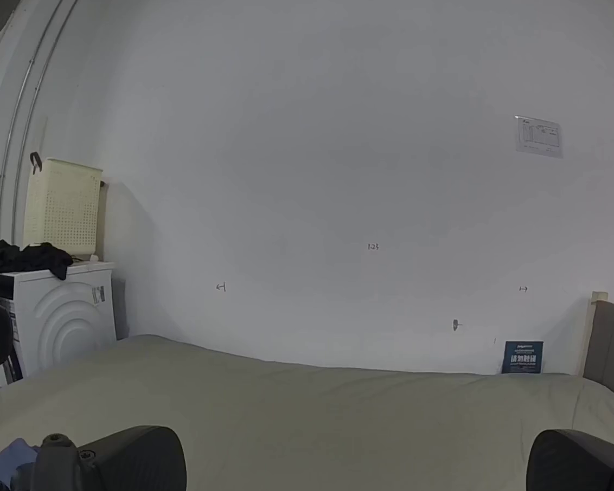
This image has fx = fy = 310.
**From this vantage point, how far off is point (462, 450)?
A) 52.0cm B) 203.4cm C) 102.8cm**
A

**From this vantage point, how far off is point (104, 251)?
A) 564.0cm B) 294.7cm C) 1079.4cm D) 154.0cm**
D

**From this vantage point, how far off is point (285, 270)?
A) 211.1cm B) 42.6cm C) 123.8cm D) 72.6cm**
C

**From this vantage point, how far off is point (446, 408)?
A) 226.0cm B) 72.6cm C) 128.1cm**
B

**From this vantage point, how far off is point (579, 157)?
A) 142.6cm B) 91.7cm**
B

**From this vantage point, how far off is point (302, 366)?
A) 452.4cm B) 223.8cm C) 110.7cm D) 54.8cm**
C

